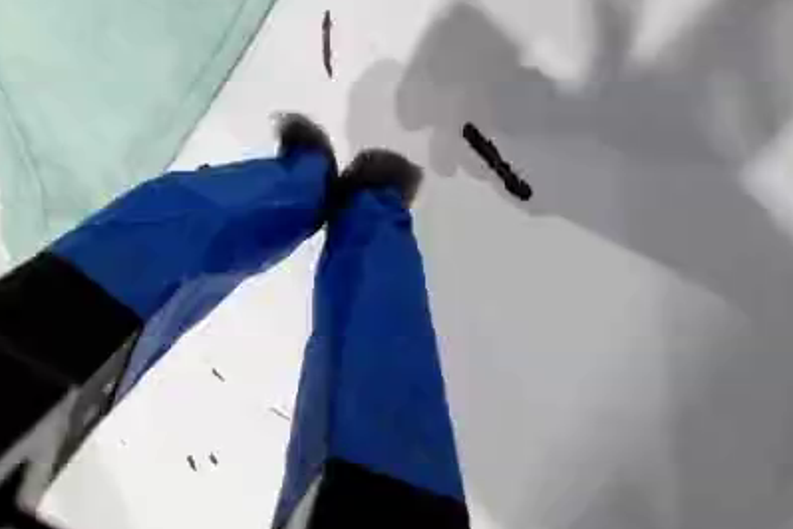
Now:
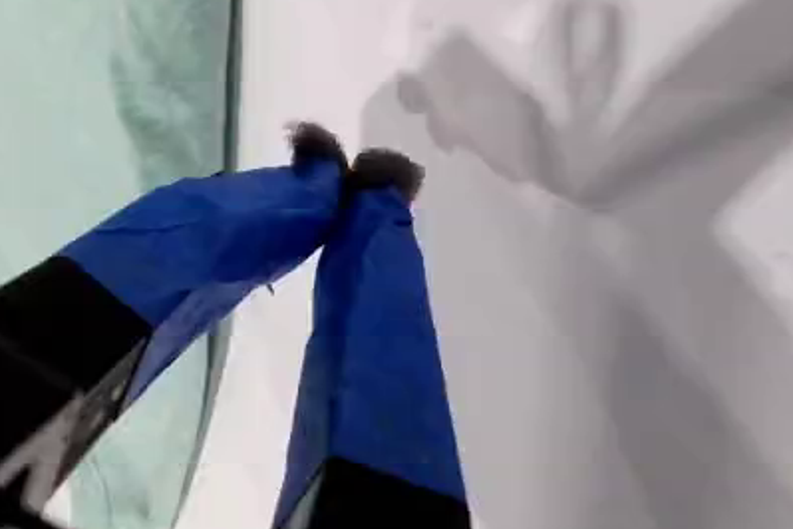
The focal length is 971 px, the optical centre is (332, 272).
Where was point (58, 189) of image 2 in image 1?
out of view
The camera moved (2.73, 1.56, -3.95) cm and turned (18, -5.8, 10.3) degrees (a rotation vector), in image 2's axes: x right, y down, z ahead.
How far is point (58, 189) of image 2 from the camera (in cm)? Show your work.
In image 1: out of view, so can't triangulate
Depth ≈ 26.3 cm
